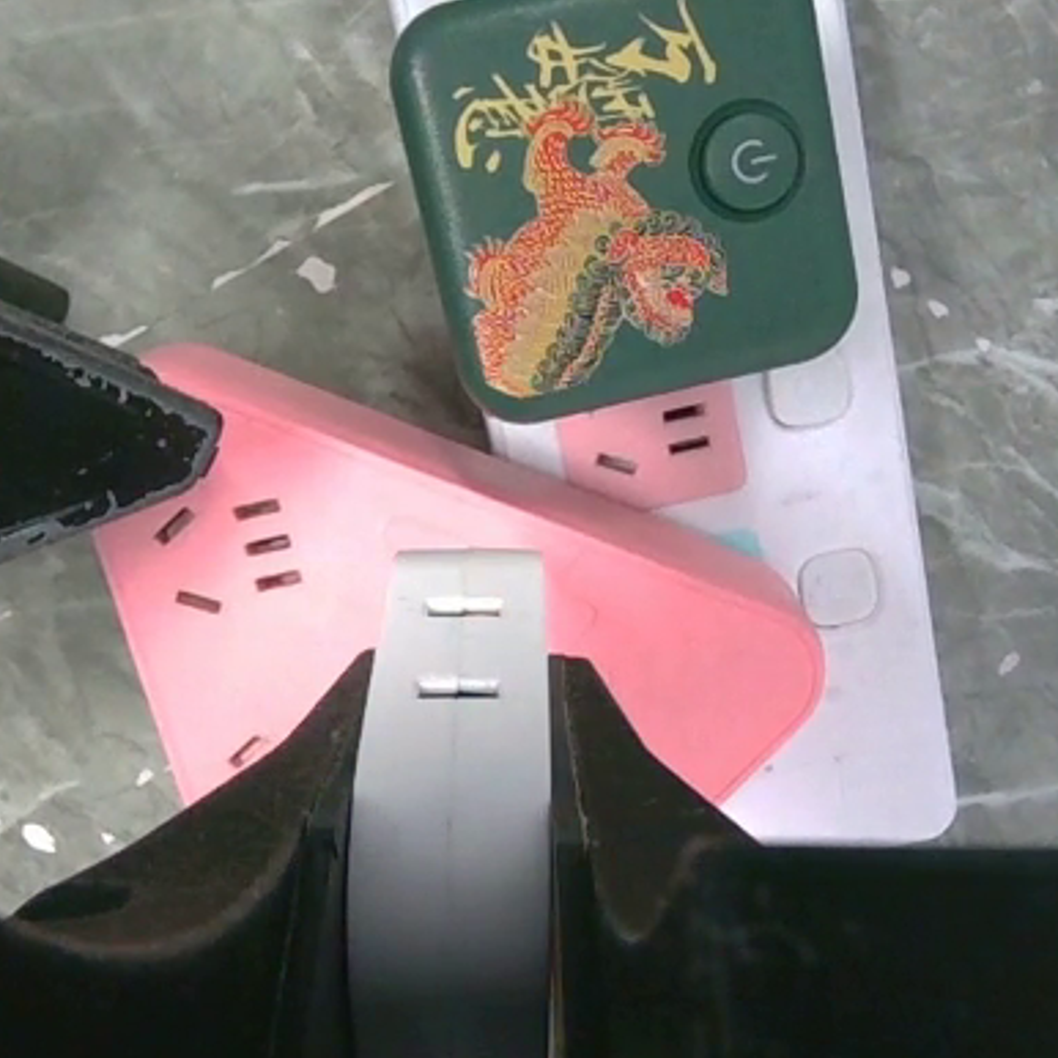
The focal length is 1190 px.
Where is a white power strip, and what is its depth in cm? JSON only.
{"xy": [851, 785], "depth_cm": 24.6}
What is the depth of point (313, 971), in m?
0.092
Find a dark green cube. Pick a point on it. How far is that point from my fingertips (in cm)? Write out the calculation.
Where the fingertips would meet: pixel (482, 683), depth ≈ 14.9 cm
Dark green cube: pixel (607, 89), depth ≈ 15.2 cm
Forward = object depth − fingertip depth = 15.2 − 14.9 = 0.3 cm
Right of the fingertips ≈ 1.6 cm
Down from the fingertips ≈ -7.6 cm
Total distance = √(forward² + right² + down²) = √(0.3² + 1.6² + (-7.6)²) = 7.8 cm
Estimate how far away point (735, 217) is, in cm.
15.6
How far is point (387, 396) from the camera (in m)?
0.251
